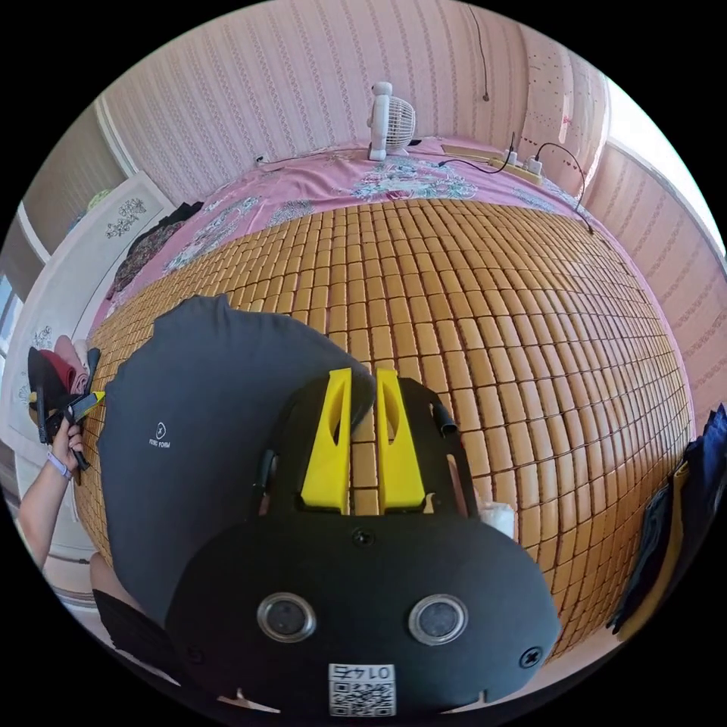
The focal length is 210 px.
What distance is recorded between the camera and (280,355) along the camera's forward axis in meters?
0.20

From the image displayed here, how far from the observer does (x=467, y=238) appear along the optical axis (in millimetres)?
245

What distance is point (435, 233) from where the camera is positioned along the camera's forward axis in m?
0.26

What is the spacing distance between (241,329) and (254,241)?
0.23 m

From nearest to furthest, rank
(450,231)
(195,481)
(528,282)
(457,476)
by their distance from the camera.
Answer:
(457,476), (195,481), (528,282), (450,231)

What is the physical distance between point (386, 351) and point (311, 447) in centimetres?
13.5

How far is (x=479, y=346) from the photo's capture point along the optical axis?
18.0cm

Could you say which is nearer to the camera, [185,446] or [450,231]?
[185,446]

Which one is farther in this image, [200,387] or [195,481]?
[200,387]

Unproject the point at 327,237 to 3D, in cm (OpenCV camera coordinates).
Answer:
(-5.7, -20.5, 28.6)

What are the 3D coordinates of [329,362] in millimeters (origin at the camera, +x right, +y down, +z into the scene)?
(-31, -8, 189)

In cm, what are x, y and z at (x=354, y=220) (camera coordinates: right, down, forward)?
(-1.6, -24.7, 29.8)

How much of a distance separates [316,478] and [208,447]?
0.617 ft

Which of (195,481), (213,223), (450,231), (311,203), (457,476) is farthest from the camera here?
(213,223)

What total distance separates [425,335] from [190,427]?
0.28 meters

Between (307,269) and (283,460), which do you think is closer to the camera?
(283,460)

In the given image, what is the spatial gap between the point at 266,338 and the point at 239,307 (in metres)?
0.09

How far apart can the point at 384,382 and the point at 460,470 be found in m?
0.05

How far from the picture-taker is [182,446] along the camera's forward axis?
0.18 m

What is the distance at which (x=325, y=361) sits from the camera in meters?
0.19

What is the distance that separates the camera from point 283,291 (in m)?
0.25

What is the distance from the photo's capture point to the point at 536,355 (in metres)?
0.17

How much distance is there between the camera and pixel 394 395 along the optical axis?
94 mm
